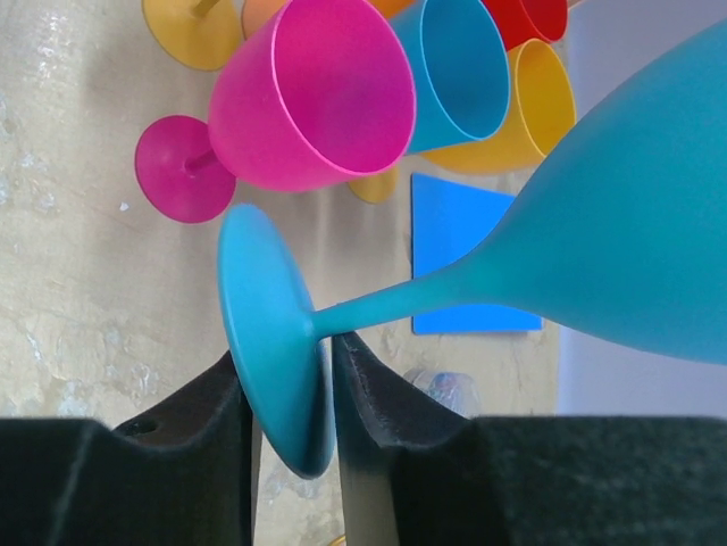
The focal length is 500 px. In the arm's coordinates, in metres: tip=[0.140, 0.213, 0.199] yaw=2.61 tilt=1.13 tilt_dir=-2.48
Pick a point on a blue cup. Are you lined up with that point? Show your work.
Blue cup: pixel (446, 31)
Going straight down, the gripper lands at: (299, 331)
Gap right in the picture ≈ 0.147 m
Gap up in the picture ≈ 0.177 m
Picture right, in the arm's axes = (cos(yaw), sin(yaw)) = (cos(2.61), sin(2.61)) = (-0.862, 0.507)
Picture up, in the arm's axes = (-sin(yaw), cos(yaw)) = (-0.507, -0.862)
Move = gap right * picture right + gap up * picture up = 0.147 * (-0.862, 0.507) + 0.177 * (-0.507, -0.862) = (-0.216, -0.078) m
Goal = tip + move = (0.140, 0.213) + (-0.216, -0.078) = (-0.076, 0.135) m
Distance to move = sqrt((-0.216)^2 + (-0.078)^2) = 0.230 m
Lined up (within 0.02 m)? 0.230 >= 0.02, so no
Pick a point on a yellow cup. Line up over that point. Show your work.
Yellow cup: pixel (541, 118)
Going straight down, the gripper lands at: (299, 331)
Gap right in the picture ≈ 0.261 m
Gap up in the picture ≈ 0.154 m
Picture right, in the arm's axes = (cos(yaw), sin(yaw)) = (cos(2.61), sin(2.61)) = (-0.862, 0.507)
Picture up, in the arm's axes = (-sin(yaw), cos(yaw)) = (-0.507, -0.862)
Move = gap right * picture right + gap up * picture up = 0.261 * (-0.862, 0.507) + 0.154 * (-0.507, -0.862) = (-0.303, 0.000) m
Goal = tip + move = (0.140, 0.213) + (-0.303, 0.000) = (-0.163, 0.213) m
Distance to move = sqrt((-0.303)^2 + 0.000^2) = 0.303 m
Lined up before moving (within 0.02 m)? 0.303 >= 0.02, so no
